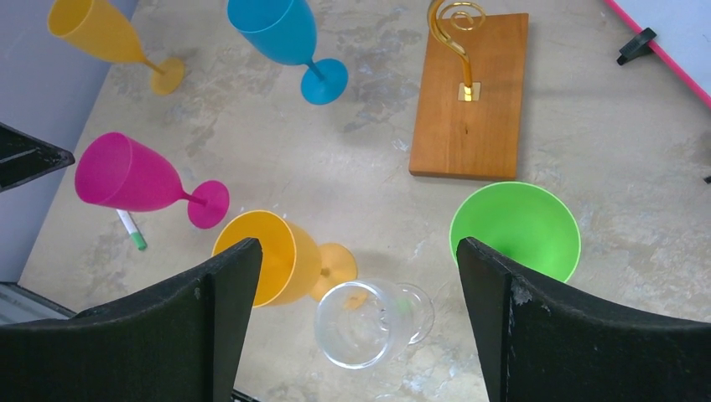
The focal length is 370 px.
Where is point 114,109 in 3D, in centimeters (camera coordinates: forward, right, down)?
(66.3, -45.6, -18.0)

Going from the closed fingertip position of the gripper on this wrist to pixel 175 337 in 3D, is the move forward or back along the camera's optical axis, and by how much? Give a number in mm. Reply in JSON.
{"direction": "back", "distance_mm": 68}

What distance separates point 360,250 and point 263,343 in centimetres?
17.2

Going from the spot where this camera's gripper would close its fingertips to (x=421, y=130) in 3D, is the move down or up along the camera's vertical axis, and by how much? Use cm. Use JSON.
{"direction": "up", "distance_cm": 10.9}

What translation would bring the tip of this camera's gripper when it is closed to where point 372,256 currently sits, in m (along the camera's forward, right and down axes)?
(0.297, 0.014, 0.046)

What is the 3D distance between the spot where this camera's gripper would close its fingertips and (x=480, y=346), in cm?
5.9

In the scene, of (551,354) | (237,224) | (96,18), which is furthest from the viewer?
(96,18)

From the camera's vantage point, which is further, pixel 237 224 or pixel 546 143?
pixel 546 143

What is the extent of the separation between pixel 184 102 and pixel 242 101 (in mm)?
121

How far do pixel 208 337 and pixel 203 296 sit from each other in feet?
0.040

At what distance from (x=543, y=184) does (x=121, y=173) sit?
48.1cm

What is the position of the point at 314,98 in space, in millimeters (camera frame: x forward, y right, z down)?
(527, -69, -158)

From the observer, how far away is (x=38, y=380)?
0.052 meters

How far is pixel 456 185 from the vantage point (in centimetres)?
43.5

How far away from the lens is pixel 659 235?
36.0cm

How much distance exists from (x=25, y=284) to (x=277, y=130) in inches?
20.85

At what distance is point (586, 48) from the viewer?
16.79 inches

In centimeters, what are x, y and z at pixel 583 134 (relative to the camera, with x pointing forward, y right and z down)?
(40.5, 24.8, -8.2)

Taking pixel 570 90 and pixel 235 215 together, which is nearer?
pixel 570 90

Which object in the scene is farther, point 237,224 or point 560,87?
point 560,87

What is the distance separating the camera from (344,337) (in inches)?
10.45

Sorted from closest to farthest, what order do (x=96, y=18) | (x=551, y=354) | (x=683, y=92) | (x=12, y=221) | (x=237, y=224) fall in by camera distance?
(x=551, y=354) → (x=237, y=224) → (x=683, y=92) → (x=96, y=18) → (x=12, y=221)

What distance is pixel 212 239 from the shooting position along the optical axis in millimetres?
525

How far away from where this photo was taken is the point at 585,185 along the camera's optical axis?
0.392 meters

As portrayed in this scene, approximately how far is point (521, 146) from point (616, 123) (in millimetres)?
100

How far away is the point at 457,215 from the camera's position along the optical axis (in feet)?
0.864

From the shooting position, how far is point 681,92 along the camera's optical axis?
385 mm
